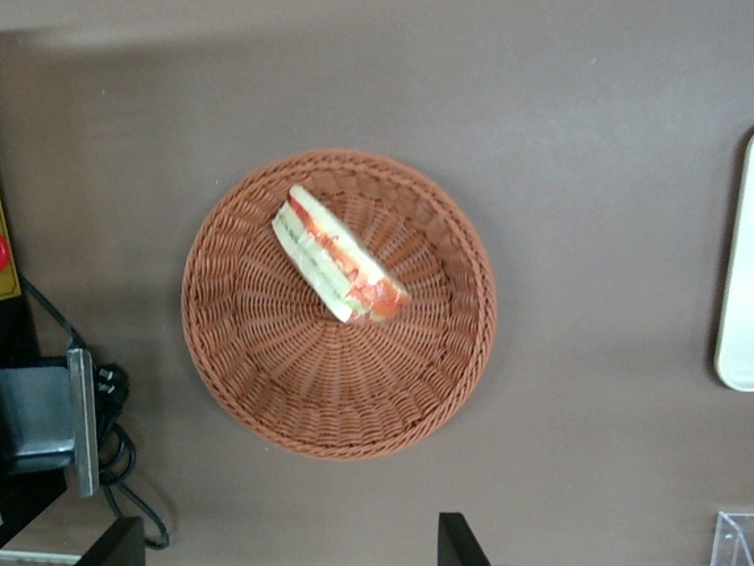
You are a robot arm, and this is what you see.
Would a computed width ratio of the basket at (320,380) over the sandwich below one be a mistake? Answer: Yes
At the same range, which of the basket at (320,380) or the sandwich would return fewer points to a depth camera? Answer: The sandwich
